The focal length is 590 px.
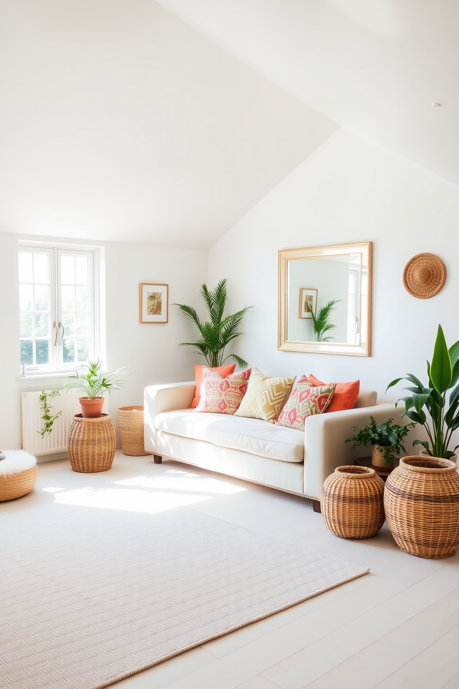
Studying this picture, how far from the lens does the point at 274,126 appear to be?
4910 millimetres

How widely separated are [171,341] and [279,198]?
1849 mm

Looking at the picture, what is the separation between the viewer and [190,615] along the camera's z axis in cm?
261

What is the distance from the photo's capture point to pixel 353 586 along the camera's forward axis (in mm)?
2900

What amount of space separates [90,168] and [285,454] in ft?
8.82

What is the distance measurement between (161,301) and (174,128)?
6.64ft

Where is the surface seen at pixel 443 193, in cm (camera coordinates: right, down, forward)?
(161, -113, 446)

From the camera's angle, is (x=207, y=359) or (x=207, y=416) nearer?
(x=207, y=416)

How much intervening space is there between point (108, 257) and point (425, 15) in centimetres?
419

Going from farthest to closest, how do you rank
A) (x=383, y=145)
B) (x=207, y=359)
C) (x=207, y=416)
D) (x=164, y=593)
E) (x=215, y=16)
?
(x=207, y=359) → (x=207, y=416) → (x=383, y=145) → (x=215, y=16) → (x=164, y=593)

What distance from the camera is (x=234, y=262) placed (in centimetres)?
627

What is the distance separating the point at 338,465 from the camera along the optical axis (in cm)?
403

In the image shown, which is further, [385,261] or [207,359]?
[207,359]

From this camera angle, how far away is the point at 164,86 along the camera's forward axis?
4.18m

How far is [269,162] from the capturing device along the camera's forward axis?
5391 millimetres

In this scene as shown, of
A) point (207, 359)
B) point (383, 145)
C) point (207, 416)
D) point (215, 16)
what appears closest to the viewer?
point (215, 16)

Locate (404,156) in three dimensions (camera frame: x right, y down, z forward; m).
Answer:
(1.27, -1.37, 4.31)

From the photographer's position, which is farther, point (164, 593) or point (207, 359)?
point (207, 359)

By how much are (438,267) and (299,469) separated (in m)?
1.86

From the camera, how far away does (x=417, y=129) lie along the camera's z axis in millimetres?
3348

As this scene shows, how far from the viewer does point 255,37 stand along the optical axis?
3.41m

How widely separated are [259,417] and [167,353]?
5.69ft

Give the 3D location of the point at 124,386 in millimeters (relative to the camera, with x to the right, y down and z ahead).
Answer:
(-1055, 424, 5949)
